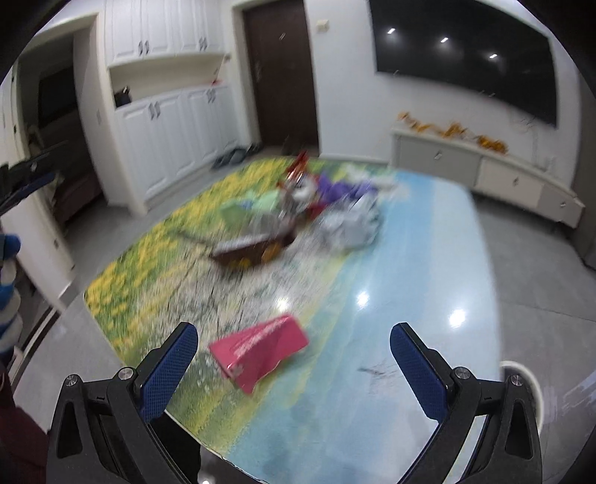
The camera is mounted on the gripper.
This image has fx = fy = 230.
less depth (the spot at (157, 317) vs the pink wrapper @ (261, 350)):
pink wrapper @ (261, 350)
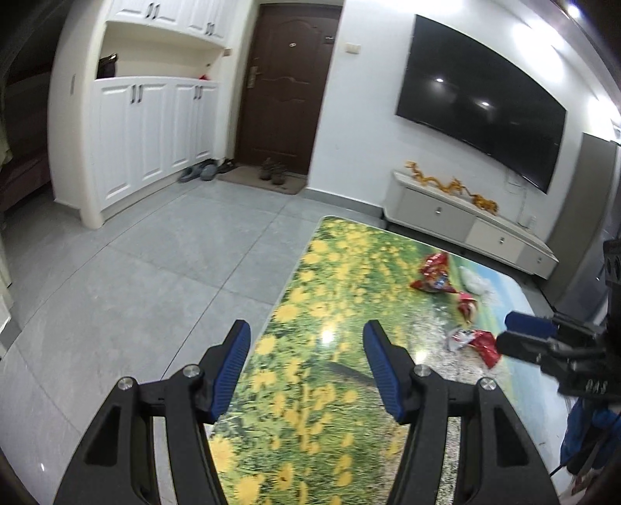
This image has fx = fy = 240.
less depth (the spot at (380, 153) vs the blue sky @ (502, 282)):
blue sky @ (502, 282)
